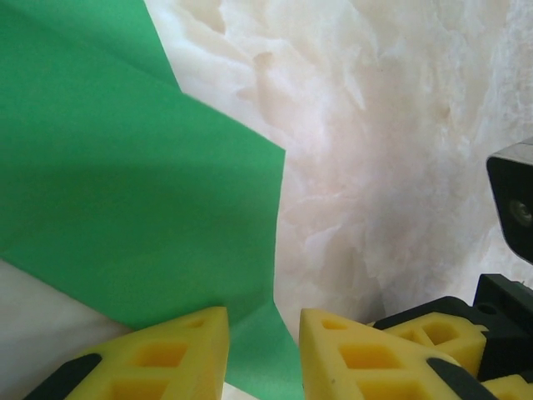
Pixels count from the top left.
<question>In this wrist-cam shot, is the thin bright green paper sheet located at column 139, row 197 right of the fingers? (Y/N)</question>
<answer>N</answer>
